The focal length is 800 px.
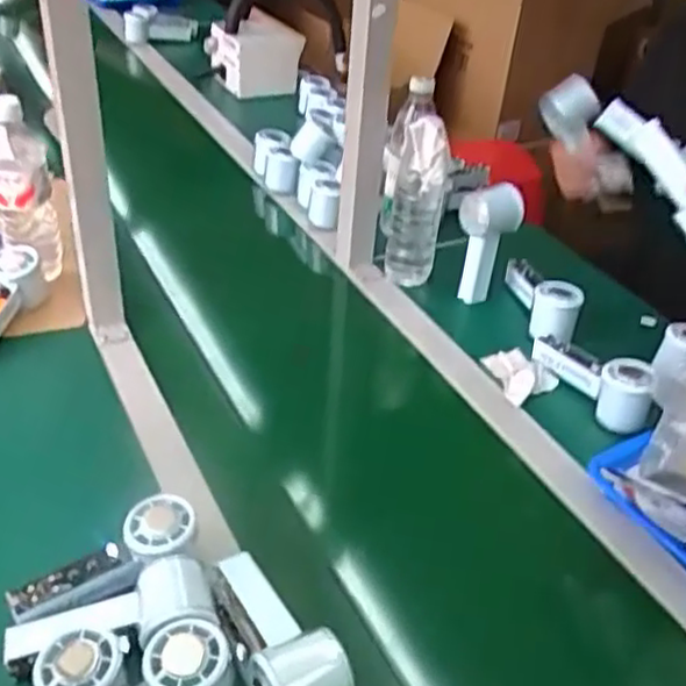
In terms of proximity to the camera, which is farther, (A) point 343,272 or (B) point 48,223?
(A) point 343,272

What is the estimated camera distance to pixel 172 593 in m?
0.602

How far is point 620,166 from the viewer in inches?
42.91

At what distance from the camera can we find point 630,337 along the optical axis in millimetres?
1008

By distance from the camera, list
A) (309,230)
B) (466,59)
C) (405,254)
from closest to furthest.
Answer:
(405,254), (309,230), (466,59)

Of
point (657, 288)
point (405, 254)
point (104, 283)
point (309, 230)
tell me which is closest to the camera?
point (104, 283)

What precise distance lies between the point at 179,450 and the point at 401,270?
0.366m

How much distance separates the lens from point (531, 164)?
214.5cm

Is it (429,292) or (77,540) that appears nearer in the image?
(77,540)

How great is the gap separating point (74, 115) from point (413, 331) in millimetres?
443

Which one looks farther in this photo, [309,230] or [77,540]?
[309,230]

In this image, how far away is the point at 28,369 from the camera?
850mm

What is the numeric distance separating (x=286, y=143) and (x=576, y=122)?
41.4cm

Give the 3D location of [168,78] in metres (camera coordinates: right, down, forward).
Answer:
(-0.340, -0.514, 1.534)

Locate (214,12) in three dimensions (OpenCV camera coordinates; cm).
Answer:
(-30.9, -79.7, 190.4)

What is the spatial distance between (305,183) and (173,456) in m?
0.476

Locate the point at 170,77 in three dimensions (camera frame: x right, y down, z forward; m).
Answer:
(-0.335, -0.516, 1.533)

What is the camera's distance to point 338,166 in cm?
117.4

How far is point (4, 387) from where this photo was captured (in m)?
0.833

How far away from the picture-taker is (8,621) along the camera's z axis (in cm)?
58.7

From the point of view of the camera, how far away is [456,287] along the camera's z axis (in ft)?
3.405

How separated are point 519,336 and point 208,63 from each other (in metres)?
0.918

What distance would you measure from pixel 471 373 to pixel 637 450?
204mm
